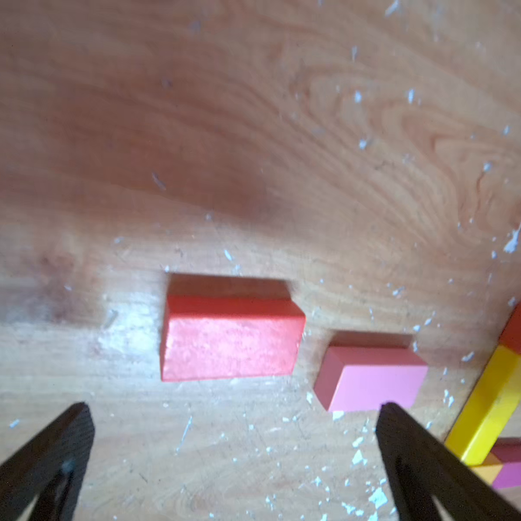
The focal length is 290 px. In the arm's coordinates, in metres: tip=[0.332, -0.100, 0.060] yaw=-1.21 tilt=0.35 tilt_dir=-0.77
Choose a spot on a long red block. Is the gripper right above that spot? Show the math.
Long red block: pixel (226, 337)
Where the gripper would land: (211, 361)
Gap right in the image ≈ 0.007 m
Gap up in the image ≈ 0.009 m
Image right, in the arm's axes = (cos(yaw), sin(yaw)) = (cos(-1.21), sin(-1.21)) = (0.353, -0.936)
Image up, in the arm's axes = (-sin(yaw), cos(yaw)) = (0.936, 0.353)
Move = gap right * image right + gap up * image up = 0.007 * (0.353, -0.936) + 0.009 * (0.936, 0.353) = (0.011, -0.003) m
Target = tip + move = (0.332, -0.100) + (0.011, -0.003) = (0.343, -0.103) m
Distance to move = sqrt(0.011^2 + (-0.003)^2) = 0.011 m
Lined up (within 0.02 m)? 0.011 < 0.02, so yes
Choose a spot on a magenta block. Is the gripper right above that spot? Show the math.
Magenta block: pixel (365, 377)
Where the gripper would land: (211, 361)
Gap right in the image ≈ 0.081 m
Gap up in the image ≈ -0.027 m
Image right, in the arm's axes = (cos(yaw), sin(yaw)) = (cos(-1.21), sin(-1.21)) = (0.353, -0.936)
Image up, in the arm's axes = (-sin(yaw), cos(yaw)) = (0.936, 0.353)
Move = gap right * image right + gap up * image up = 0.081 * (0.353, -0.936) + (-0.027) * (0.936, 0.353) = (0.003, -0.085) m
Target = tip + move = (0.332, -0.100) + (0.003, -0.085) = (0.335, -0.185) m
Distance to move = sqrt(0.003^2 + (-0.085)^2) = 0.085 m
Lined up (within 0.02 m)? 0.085 >= 0.02, so no
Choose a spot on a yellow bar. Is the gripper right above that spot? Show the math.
Yellow bar: pixel (510, 371)
Where the gripper would land: (211, 361)
Gap right in the image ≈ 0.205 m
Gap up in the image ≈ -0.056 m
Image right, in the arm's axes = (cos(yaw), sin(yaw)) = (cos(-1.21), sin(-1.21)) = (0.353, -0.936)
Image up, in the arm's axes = (-sin(yaw), cos(yaw)) = (0.936, 0.353)
Move = gap right * image right + gap up * image up = 0.205 * (0.353, -0.936) + (-0.056) * (0.936, 0.353) = (0.020, -0.212) m
Target = tip + move = (0.332, -0.100) + (0.020, -0.212) = (0.352, -0.312) m
Distance to move = sqrt(0.020^2 + (-0.212)^2) = 0.213 m
Lined up (within 0.02 m)? 0.213 >= 0.02, so no
